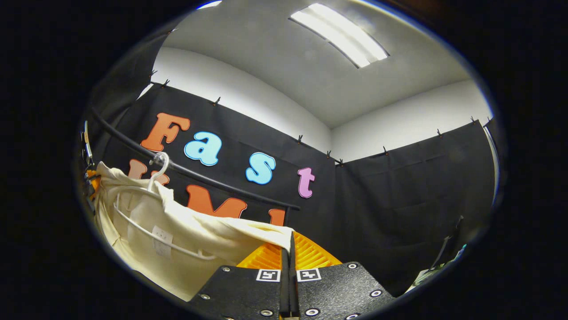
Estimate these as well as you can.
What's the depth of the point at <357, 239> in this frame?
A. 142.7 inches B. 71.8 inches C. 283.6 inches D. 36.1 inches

D

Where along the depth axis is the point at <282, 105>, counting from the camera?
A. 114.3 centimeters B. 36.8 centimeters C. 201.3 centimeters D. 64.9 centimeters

C

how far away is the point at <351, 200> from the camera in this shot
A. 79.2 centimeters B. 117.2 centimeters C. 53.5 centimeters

B

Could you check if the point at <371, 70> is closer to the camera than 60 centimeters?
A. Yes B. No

B

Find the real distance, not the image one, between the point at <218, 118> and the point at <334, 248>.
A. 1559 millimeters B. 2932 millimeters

A

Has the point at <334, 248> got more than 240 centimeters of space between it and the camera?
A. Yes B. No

B

